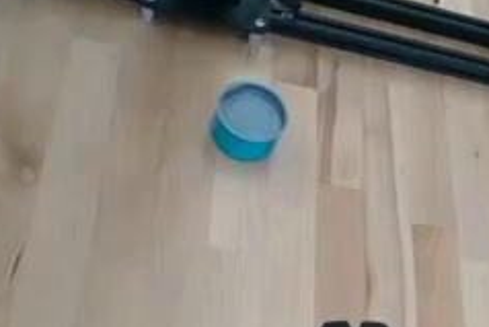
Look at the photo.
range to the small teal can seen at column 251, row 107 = 0.591 m.
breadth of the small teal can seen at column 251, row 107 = 0.062 m.
